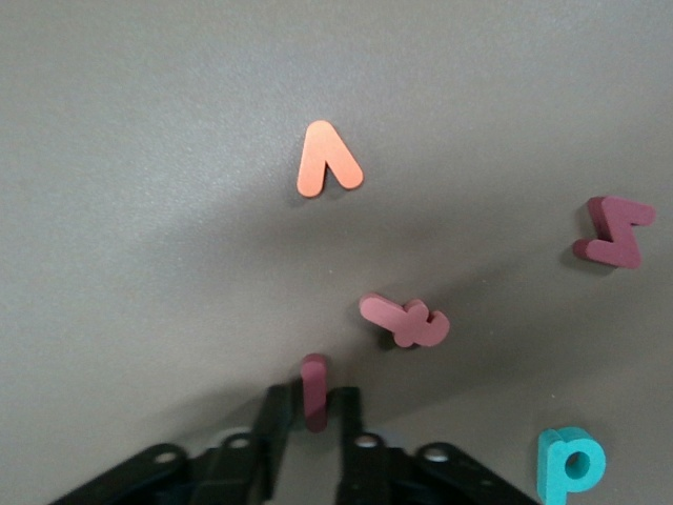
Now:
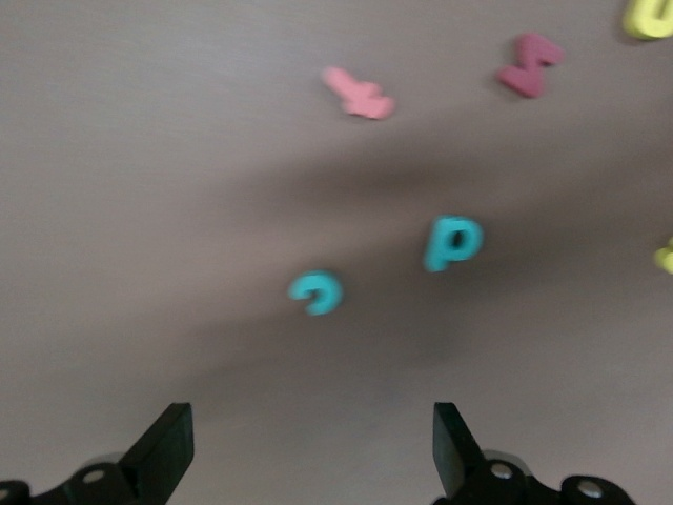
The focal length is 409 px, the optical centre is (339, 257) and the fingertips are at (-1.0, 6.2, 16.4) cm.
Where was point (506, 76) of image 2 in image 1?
[589, 252]
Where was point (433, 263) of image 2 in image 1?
[554, 500]
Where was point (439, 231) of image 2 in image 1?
[549, 461]
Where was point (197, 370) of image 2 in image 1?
out of view
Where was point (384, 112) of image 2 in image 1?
[442, 336]
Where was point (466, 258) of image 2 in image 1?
[591, 486]
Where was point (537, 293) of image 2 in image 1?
out of view
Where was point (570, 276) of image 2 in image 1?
out of view
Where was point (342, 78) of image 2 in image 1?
[381, 308]
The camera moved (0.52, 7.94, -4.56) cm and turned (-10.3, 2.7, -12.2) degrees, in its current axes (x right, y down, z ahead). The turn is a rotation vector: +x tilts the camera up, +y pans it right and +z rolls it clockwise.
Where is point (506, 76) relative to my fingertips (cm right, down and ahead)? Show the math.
Same point in image 1: (589, 252)
Lens distortion: small
Without the rotation = (589, 252) rotated by (10.3, -2.7, 12.2) degrees = (568, 230)
Parallax in y = 230 - 76 = 154 px
Pixels from centre = 230 - 257 = -27 px
Depth = (focal length * move down - pixels from centre * move ahead) / parallax = (409 * 7.94 - (-27) * (-4.56)) / 154 = (3247.46 - 123.12) / 154 = 3124.34 / 154 = 20.3 cm
Right of the camera: about 8.4 cm
Down from the camera: about -9.1 cm
From the fingertips = (right, down, depth) - fingertips = (8.4, -9.1, 20.3) - (-1.0, 6.2, 16.4) = (9.4, -15.3, 3.9) cm
Between the fingers? no
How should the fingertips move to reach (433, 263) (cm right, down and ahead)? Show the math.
Same point in image 1: (554, 500)
Lens distortion: small
Without the rotation = (554, 500) rotated by (10.3, -2.7, 12.2) degrees = (470, 439)
Parallax in y = 439 - 263 = 176 px
Pixels from centre = 439 - 257 = 182 px
Depth = (focal length * move down - pixels from centre * move ahead) / parallax = (409 * 7.94 - 182 * (-4.56)) / 176 = (3247.46 - (-829.92)) / 176 = 4077.38 / 176 = 23.2 cm
Right of the camera = (x - centre x) * depth / focal length = (433 - 339) * 23.2 / 409 = 5.3 cm
Down from the camera = (y - centre y) * depth / focal length = (263 - 257) * 23.2 / 409 = 0.3 cm
From the fingertips = (right, down, depth) - fingertips = (5.3, 0.3, 23.2) - (-1.0, 6.2, 16.4) = (6.3, -5.9, 6.8) cm
Between the fingers? no
